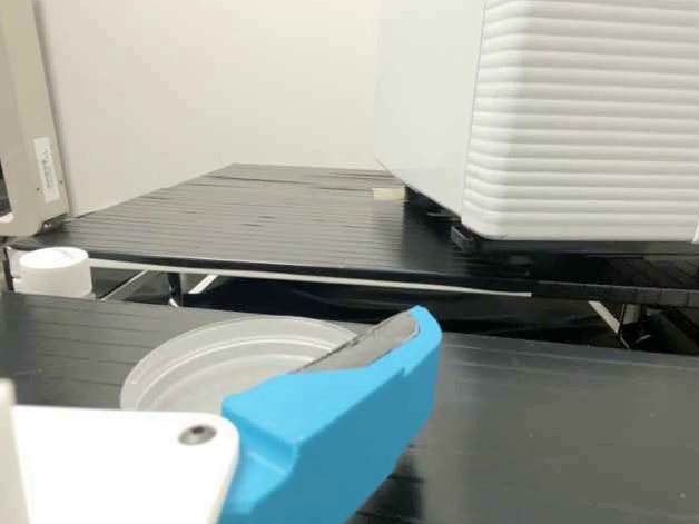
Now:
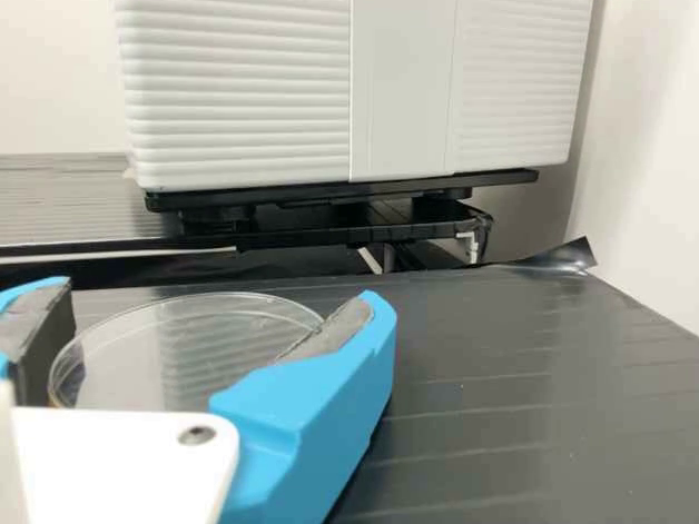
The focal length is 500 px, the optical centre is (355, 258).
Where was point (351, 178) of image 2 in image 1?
[695, 239]
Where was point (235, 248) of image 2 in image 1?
[530, 295]
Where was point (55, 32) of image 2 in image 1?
[315, 65]
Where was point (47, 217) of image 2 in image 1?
[343, 240]
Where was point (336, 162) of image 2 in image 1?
[683, 222]
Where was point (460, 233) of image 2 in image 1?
out of view
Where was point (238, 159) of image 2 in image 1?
[582, 212]
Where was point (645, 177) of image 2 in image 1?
out of view
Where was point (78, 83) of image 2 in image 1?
[328, 112]
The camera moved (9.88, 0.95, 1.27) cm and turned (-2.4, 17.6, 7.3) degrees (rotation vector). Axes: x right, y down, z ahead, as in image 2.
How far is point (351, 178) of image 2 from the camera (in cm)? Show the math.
Match in image 1: (695, 239)
Lens distortion: small
Corrected for the turn = (695, 239) rotated by (2.4, -17.6, -7.3) degrees = (500, 194)
Disparity in x = 500 - 351 = 149 px
Pixels from centre = 500 - 355 = 145 px
Depth = (focal length × move right - pixels from centre × move ahead) / disparity = (500 × 9.88 - 145 × 1.27) / 149 = (4940 - 184.15) / 149 = 4755.85 / 149 = 31.9 cm
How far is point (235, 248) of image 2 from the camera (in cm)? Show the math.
Match in image 1: (530, 295)
Lens distortion: small
Corrected for the turn = (530, 295) rotated by (2.4, -17.6, -7.3) degrees = (372, 261)
Disparity in x = 372 - 235 = 137 px
Pixels from centre = 372 - 355 = 17 px
Depth = (focal length × move right - pixels from centre × move ahead) / disparity = (500 × 9.88 - 17 × 1.27) / 137 = (4940 - 21.59) / 137 = 4918.41 / 137 = 35.9 cm
